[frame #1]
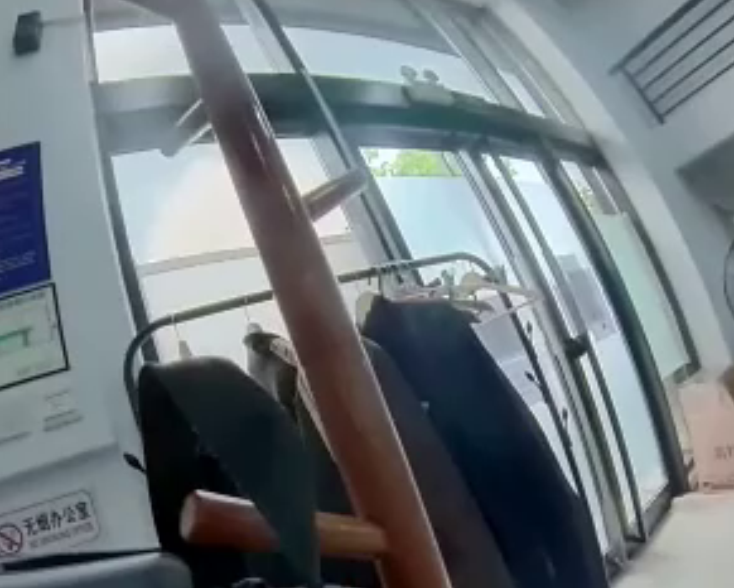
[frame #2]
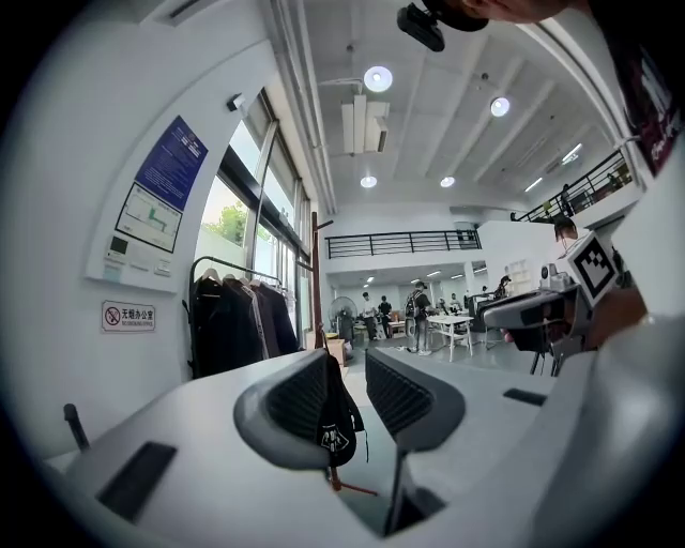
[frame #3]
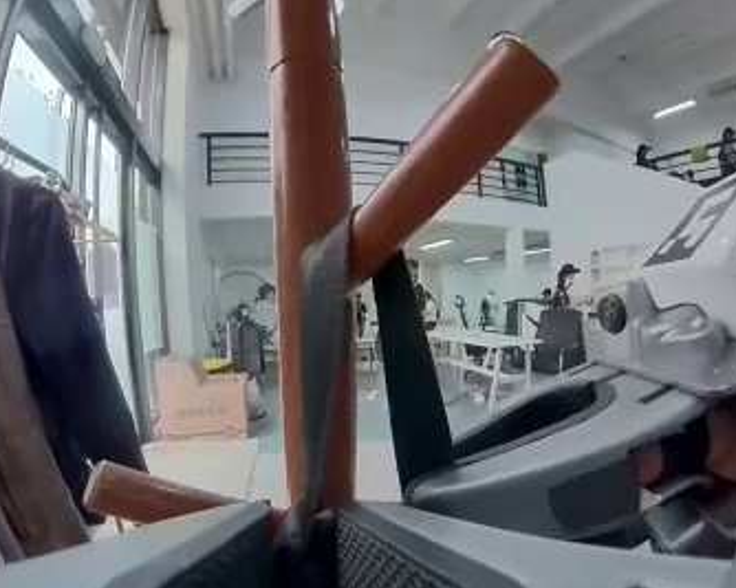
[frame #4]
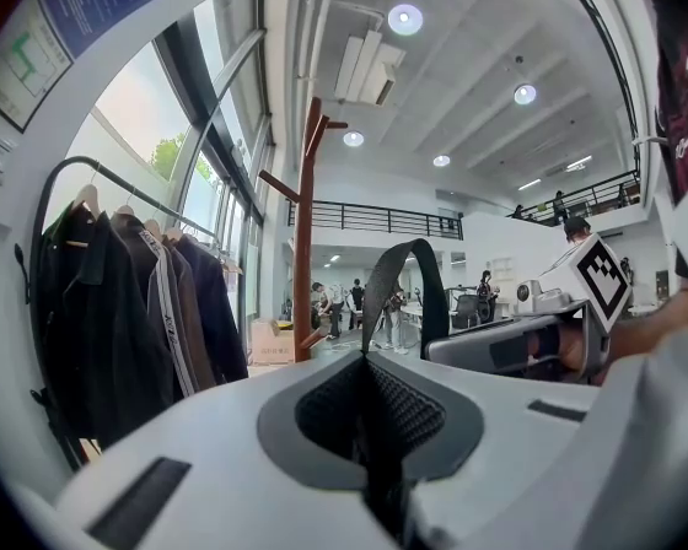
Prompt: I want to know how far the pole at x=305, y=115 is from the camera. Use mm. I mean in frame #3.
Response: 122

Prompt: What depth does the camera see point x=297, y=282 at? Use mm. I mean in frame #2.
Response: 3248

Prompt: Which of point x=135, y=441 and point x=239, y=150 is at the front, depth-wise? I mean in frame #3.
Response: point x=135, y=441

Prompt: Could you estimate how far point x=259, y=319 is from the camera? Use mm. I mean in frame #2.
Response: 824

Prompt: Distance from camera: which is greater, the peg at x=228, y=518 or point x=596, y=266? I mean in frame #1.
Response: point x=596, y=266

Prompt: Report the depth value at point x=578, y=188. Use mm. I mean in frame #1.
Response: 2763

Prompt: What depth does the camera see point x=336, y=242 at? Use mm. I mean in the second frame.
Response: 5531

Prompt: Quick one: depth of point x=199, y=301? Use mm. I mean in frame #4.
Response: 609

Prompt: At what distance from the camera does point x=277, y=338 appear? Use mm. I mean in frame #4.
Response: 2651

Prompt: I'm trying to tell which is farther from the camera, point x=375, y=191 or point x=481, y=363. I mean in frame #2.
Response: point x=375, y=191

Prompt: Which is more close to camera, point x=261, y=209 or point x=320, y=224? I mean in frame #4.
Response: point x=261, y=209

